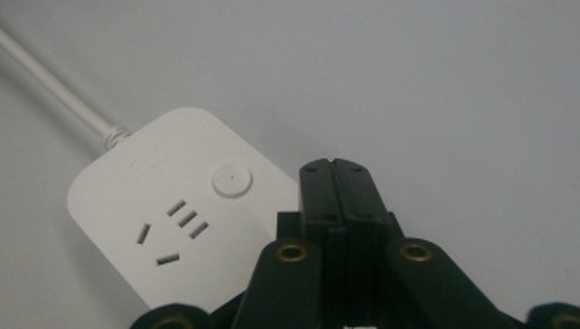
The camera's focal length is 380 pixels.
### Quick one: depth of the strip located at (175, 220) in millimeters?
approx. 138 mm

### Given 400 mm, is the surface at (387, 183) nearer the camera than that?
yes

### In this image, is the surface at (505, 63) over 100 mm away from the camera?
yes

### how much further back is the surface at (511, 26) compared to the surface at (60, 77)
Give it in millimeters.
approx. 41 mm

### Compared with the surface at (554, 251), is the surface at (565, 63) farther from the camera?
yes

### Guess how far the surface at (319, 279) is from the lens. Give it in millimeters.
approx. 62 mm

